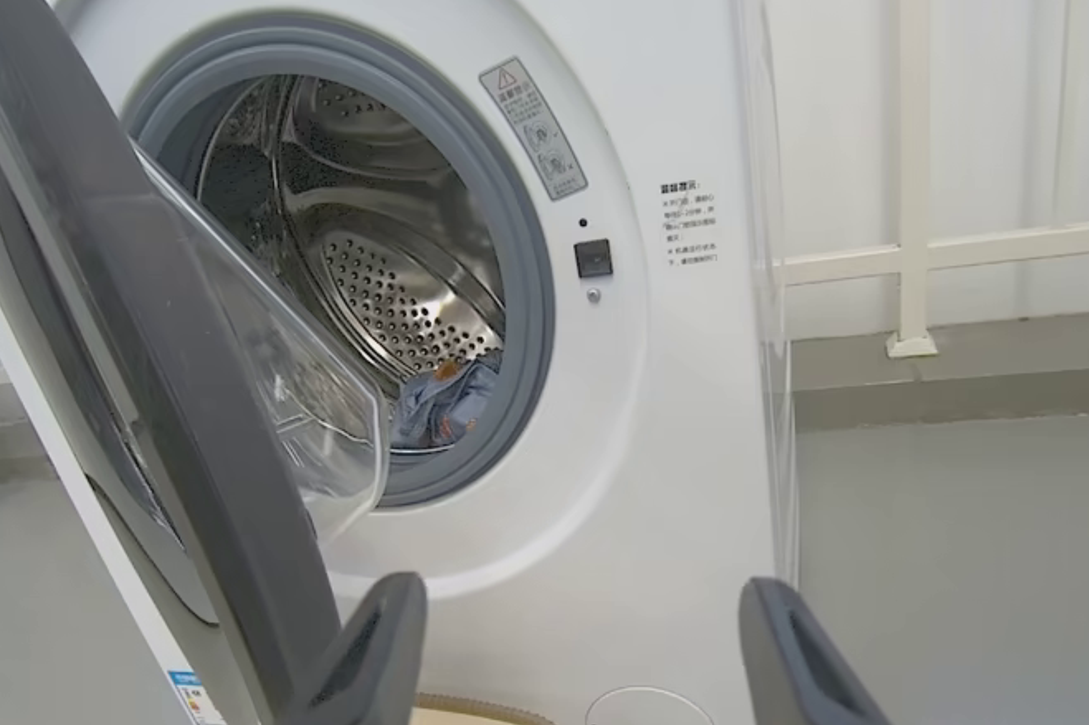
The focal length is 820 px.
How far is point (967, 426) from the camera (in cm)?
115.3
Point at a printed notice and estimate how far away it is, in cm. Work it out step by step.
Location: (511, 90)
Edges: (498, 66), (573, 192)
Apparent size = √((573 - 498)² + (192 - 66)²) = 147 px
Physical size ≈ 7.9 cm
Distance = focal length · physical size / apparent size = 820 · 7.9 / 147 = 44.1 cm
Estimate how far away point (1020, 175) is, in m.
1.13
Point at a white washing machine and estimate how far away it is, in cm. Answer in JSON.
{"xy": [430, 68], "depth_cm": 46.0}
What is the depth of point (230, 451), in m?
0.25
